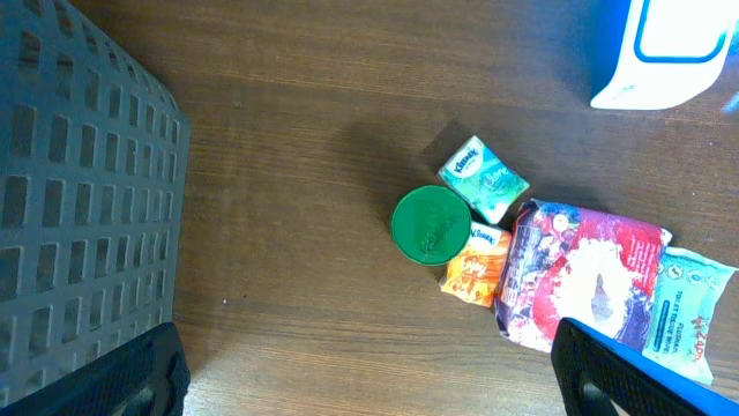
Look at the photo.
- To grasp the green lid, what opening width is needed? (in centimetres) Digits only.
= 6.5
- What is the distance between the grey basket located at (96, 128) and the teal packet located at (476, 173), measured point to point? (in centimetres) Digits only.
= 30.7
- Please tell me the depth of the teal packet located at (476, 173) as seen from the camera. (in centimetres) Digits only.
= 36.0
